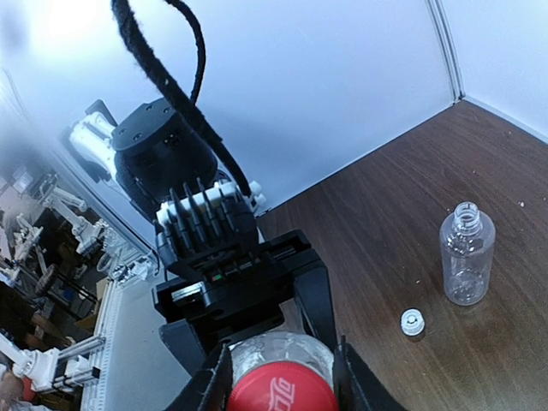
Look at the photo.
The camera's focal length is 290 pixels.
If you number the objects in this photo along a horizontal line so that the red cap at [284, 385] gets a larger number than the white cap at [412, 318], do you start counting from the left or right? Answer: right
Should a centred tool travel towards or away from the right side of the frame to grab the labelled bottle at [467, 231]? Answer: towards
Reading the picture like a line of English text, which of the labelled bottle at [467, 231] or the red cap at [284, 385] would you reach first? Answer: the red cap
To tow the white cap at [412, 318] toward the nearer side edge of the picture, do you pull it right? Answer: yes
